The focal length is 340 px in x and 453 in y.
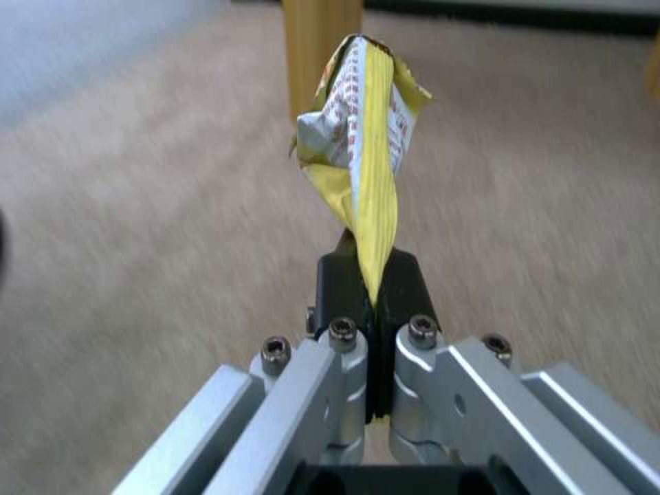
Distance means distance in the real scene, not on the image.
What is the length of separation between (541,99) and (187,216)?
70.5 cm

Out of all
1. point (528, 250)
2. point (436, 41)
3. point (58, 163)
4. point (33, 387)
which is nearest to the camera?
point (33, 387)

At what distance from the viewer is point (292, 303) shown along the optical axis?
1.272 ft

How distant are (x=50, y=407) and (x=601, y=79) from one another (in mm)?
1042

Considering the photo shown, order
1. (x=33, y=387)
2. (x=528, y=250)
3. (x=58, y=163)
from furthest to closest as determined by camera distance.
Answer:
(x=58, y=163), (x=528, y=250), (x=33, y=387)

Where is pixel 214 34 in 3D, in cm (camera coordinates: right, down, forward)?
(-37.0, -50.5, 104.9)

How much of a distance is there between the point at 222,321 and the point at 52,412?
0.168m

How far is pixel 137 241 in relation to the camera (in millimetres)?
466

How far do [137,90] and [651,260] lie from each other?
98.4 centimetres

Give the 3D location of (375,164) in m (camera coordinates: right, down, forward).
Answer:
(0.016, -0.021, 0.116)

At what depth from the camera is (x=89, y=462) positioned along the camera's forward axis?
29.1 cm

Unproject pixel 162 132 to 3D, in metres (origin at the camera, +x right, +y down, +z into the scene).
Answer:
(-0.334, -0.170, 0.657)

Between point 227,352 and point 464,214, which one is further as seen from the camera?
point 464,214

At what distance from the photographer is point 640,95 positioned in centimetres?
67.3

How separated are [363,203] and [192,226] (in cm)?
42.2

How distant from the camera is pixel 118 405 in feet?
1.053

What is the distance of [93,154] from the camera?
2.009 ft

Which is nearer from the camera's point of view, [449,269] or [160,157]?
[449,269]

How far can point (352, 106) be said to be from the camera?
120 millimetres

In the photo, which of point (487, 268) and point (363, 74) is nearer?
point (363, 74)

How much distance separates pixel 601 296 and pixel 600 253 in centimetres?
6.2

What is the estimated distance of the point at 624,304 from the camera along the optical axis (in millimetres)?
367

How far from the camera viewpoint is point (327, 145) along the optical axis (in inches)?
5.16
